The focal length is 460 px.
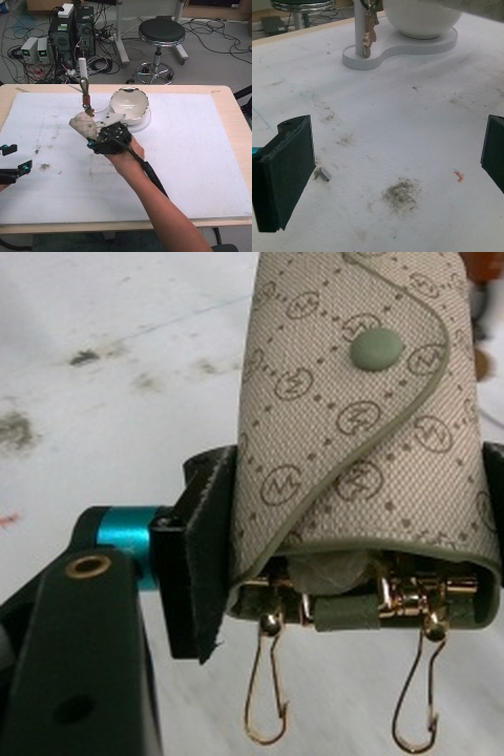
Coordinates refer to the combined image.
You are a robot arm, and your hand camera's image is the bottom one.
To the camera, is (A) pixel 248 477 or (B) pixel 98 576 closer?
(B) pixel 98 576

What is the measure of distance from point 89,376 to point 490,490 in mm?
249

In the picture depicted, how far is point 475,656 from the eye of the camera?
18.3 cm

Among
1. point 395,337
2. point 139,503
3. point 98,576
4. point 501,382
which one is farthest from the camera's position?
point 501,382

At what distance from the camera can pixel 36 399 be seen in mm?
270

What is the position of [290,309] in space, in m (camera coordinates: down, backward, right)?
(-0.046, -0.107, 0.009)

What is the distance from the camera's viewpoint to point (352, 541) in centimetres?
8.2

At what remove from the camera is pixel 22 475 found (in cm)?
24.0

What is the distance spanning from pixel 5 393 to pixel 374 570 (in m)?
0.25

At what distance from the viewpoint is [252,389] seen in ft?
0.34

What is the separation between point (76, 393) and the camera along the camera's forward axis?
27.3 centimetres

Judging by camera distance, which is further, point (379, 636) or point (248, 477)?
point (379, 636)

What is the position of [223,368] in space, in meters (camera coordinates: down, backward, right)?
(-0.084, -0.290, -0.016)

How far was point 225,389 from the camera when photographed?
27.9cm

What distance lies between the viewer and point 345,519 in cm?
8.3

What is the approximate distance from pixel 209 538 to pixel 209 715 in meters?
0.11

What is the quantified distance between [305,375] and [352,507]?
32 millimetres

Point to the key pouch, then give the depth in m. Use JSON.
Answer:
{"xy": [362, 441], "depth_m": 0.086}
